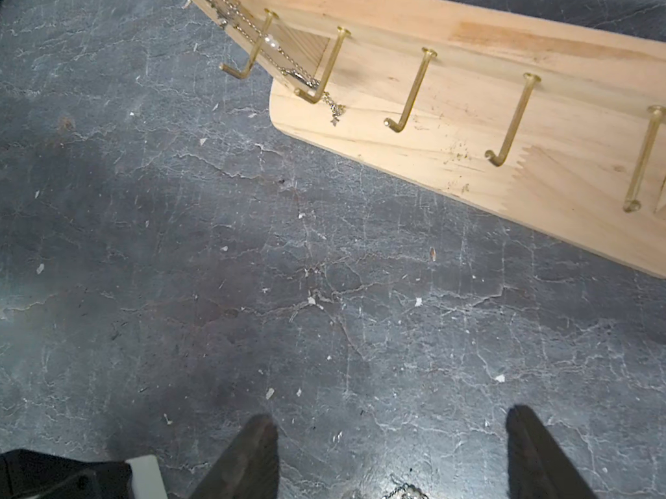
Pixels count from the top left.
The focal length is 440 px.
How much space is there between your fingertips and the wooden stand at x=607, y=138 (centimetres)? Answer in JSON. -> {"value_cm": 18.0}
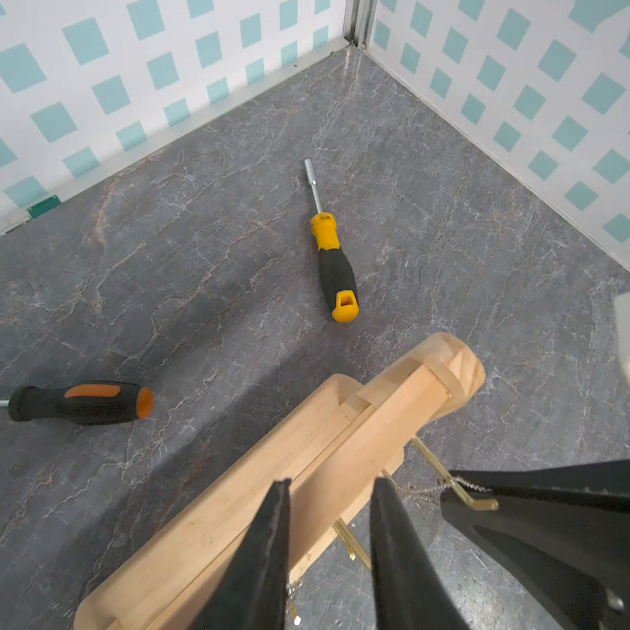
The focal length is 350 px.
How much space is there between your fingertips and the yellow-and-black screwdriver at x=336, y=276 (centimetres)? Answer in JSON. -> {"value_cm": 24.6}
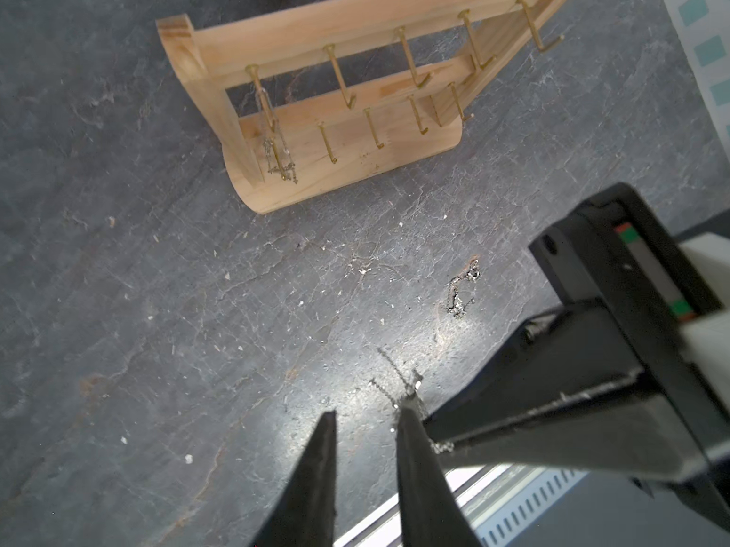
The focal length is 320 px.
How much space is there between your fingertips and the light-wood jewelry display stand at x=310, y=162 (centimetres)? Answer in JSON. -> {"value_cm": 26.8}
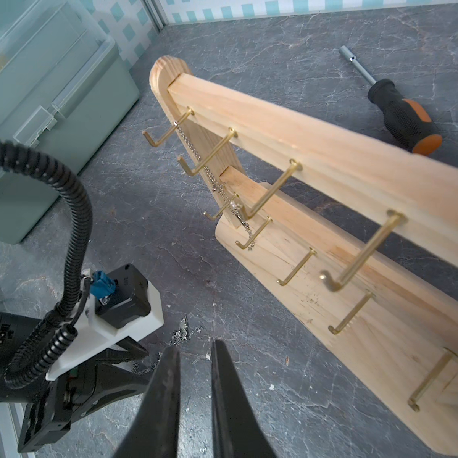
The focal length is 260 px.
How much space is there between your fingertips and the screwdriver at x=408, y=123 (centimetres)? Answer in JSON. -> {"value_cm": 29.7}
